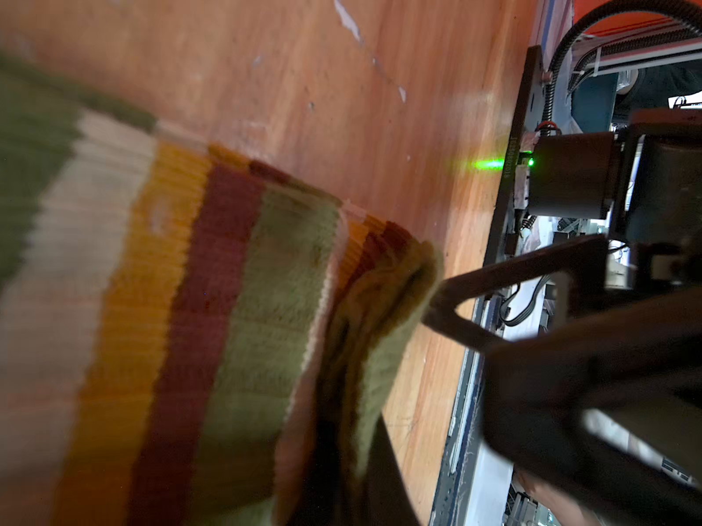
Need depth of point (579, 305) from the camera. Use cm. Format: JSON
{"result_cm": 11.9}

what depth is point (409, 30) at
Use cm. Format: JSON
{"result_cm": 10.3}

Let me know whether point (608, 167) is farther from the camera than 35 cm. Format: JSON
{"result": false}

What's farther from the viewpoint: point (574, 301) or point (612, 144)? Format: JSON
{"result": "point (612, 144)"}

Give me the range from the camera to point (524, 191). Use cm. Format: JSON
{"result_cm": 23.4}

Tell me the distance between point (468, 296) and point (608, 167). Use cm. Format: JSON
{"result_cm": 17.4}

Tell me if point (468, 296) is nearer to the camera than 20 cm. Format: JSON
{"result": true}

